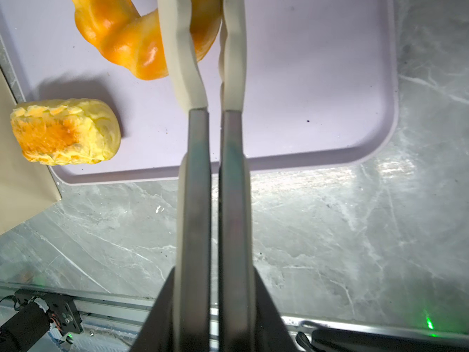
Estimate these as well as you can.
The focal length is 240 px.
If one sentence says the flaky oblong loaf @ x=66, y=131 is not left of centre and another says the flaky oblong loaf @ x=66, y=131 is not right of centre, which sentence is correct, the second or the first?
the second
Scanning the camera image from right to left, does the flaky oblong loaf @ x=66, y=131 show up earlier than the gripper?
no
